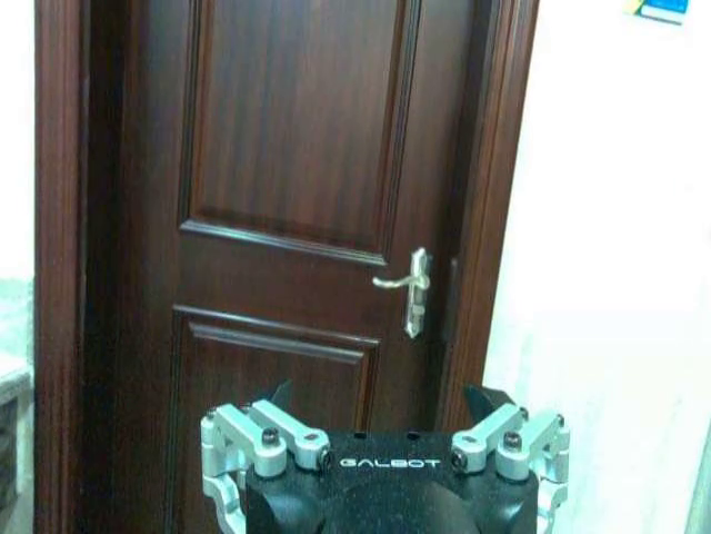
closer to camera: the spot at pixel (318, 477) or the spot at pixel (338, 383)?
The spot at pixel (318, 477)
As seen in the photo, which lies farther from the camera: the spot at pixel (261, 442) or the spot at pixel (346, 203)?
The spot at pixel (346, 203)
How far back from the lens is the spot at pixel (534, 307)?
69.5 cm
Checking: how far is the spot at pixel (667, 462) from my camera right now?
74.1 cm
